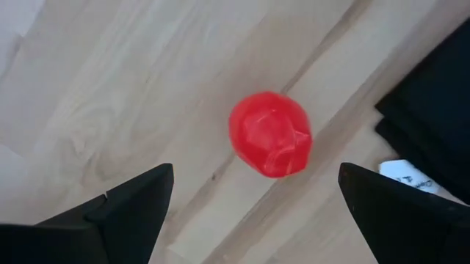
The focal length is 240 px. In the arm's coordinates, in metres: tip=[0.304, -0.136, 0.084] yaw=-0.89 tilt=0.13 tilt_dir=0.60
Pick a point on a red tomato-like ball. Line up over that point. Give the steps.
Red tomato-like ball: pixel (272, 139)
Where the gripper would land: (252, 148)
Offset right in the image ~ 0.013 m
Offset up in the image ~ 0.006 m
Image right, in the arm's axes = (cos(yaw), sin(yaw)) = (cos(-0.89), sin(-0.89)) = (0.629, -0.777)
Image up, in the arm's axes = (-sin(yaw), cos(yaw)) = (0.777, 0.629)
Move = offset right * image right + offset up * image up = 0.013 * (0.629, -0.777) + 0.006 * (0.777, 0.629) = (0.013, -0.006) m
New position = tip + move = (0.304, -0.136) + (0.013, -0.006) = (0.317, -0.142) m
Distance to move = sqrt(0.013**2 + (-0.006)**2) = 0.014 m
Lined up already (within 0.02 m)? 0.014 < 0.02, so yes
